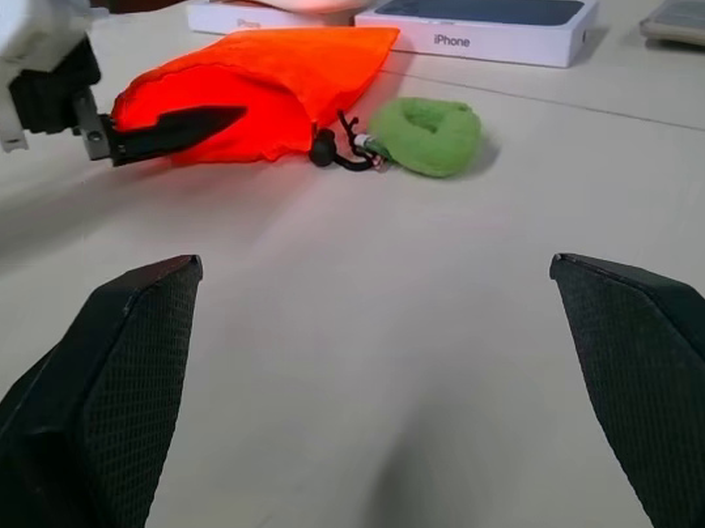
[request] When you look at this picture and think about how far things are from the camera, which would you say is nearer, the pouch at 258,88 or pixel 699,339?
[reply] pixel 699,339
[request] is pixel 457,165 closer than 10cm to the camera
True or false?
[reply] False
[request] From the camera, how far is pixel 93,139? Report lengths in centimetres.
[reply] 24.0
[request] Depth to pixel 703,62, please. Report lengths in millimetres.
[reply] 355
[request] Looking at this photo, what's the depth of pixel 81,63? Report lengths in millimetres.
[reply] 217
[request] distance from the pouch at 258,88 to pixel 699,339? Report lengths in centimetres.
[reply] 24.3
